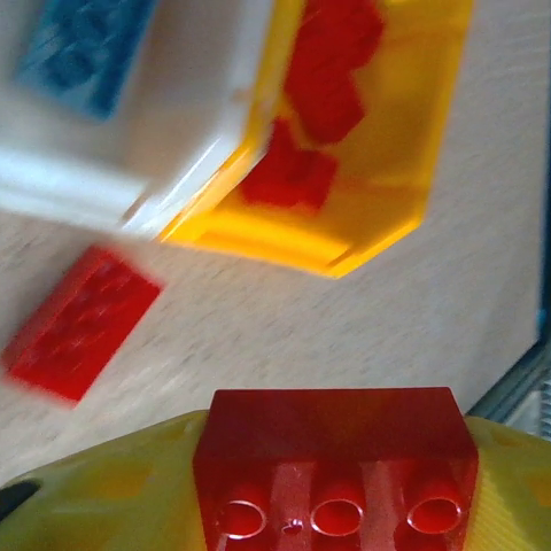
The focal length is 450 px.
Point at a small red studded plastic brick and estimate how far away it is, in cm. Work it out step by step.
Position in the image: (60, 350)
Opposite edges: (33, 386), (125, 262)
Span in the image = √((125 − 33)² + (386 − 262)²) = 154 px
Actual span ≈ 6.0 cm
Distance from the camera = focal length × actual span ÷ span in the image = 450 × 6.0 ÷ 154 = 17.5 cm
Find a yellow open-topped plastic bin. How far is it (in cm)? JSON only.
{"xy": [379, 195], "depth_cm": 25.5}
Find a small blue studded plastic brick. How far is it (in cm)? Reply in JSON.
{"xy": [78, 62], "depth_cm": 16.7}
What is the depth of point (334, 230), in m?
0.253
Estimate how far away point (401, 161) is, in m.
0.250
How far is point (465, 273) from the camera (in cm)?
44.9
